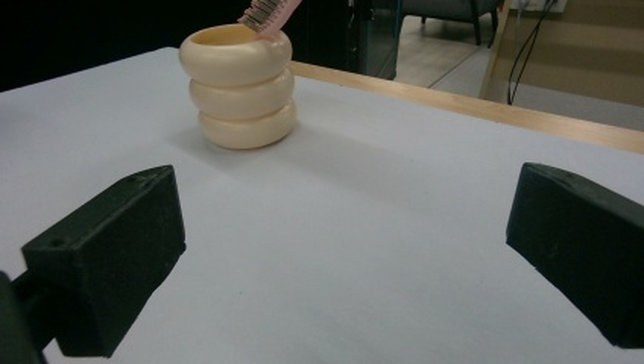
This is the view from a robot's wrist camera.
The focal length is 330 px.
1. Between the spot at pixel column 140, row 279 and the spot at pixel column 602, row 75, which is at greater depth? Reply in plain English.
Of the spot at pixel column 140, row 279 and the spot at pixel column 602, row 75, the camera is farther from the spot at pixel column 602, row 75.
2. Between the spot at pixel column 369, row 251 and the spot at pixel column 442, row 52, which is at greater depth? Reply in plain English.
Of the spot at pixel column 369, row 251 and the spot at pixel column 442, row 52, the camera is farther from the spot at pixel column 442, row 52.
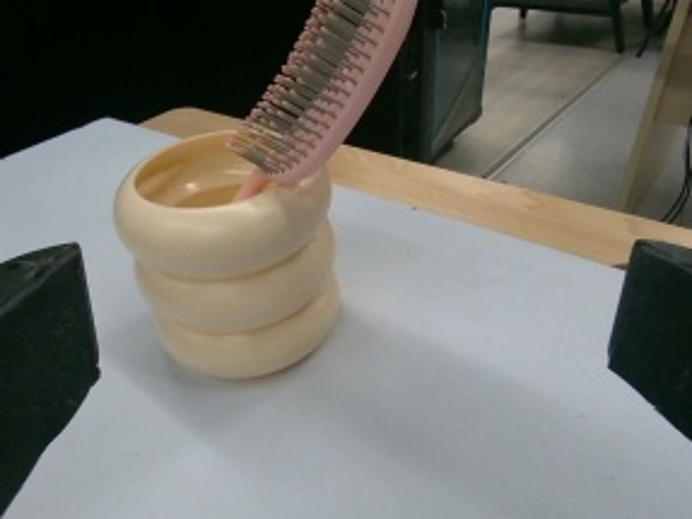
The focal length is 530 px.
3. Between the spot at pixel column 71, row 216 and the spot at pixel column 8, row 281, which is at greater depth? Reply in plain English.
Of the spot at pixel column 71, row 216 and the spot at pixel column 8, row 281, the camera is farther from the spot at pixel column 71, row 216.
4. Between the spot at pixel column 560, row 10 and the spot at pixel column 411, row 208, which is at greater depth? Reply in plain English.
Of the spot at pixel column 560, row 10 and the spot at pixel column 411, row 208, the camera is farther from the spot at pixel column 560, row 10.
